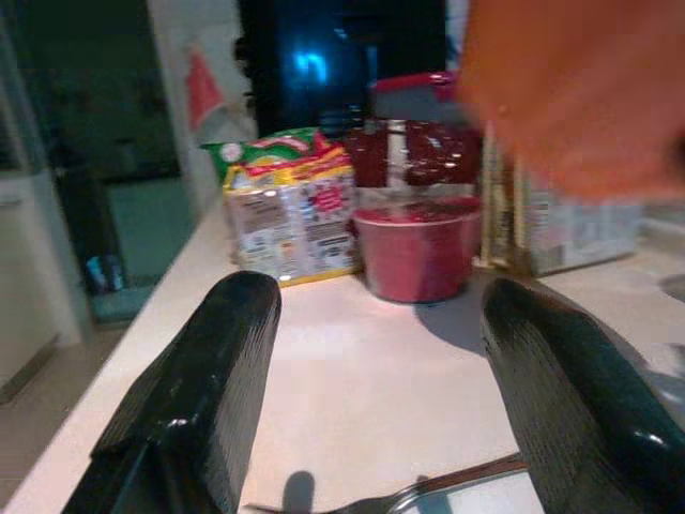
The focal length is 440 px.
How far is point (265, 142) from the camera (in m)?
0.551
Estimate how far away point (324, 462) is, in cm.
22.9
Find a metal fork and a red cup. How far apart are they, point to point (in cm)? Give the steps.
Metal fork: at (410, 493), depth ≈ 20.4 cm
Red cup: at (420, 245), depth ≈ 38.5 cm
Difference in the image plane ≈ 12.5 cm
Depth difference = 38.5 − 20.4 = 18.1 cm
Straight-line distance = √(difference in the image plane² + depth difference²) = √(12.5² + 18.1²) = 22.0 cm
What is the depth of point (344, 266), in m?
0.494
